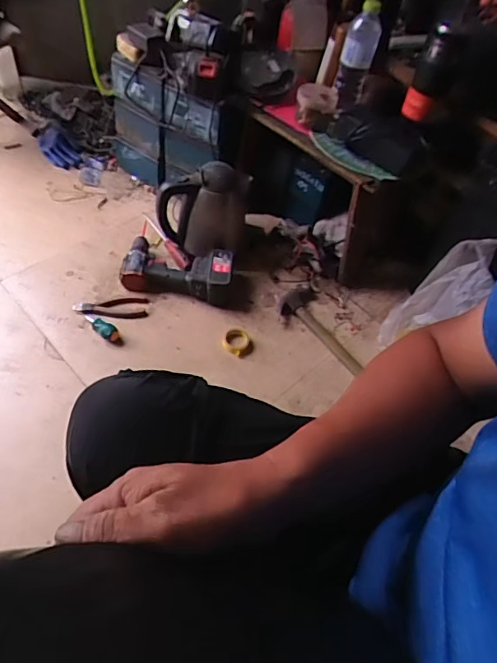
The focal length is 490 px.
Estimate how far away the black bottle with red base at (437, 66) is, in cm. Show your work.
Edges: (451, 24), (415, 122)
Real size across the view: about 21.5 cm
Size in the image = sqrt((451 - 415)^2 + (122 - 24)^2) = 104 px
Distance = focal length * real size / size in the image = 490 * 21.5 / 104 = 101.3 cm
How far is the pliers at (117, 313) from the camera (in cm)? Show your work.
Edges: (73, 309), (146, 309)
Real size across the view: about 15.6 cm
Size in the image = 146 - 73 = 73 px
Distance = focal length * real size / size in the image = 490 * 15.6 / 73 = 104.7 cm
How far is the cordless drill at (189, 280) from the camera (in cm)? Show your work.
Edges: (122, 261), (232, 280)
Real size across the view: about 25.2 cm
Size in the image = sqrt((232 - 122)^2 + (280 - 261)^2) = 112 px
Distance = focal length * real size / size in the image = 490 * 25.2 / 112 = 110.2 cm
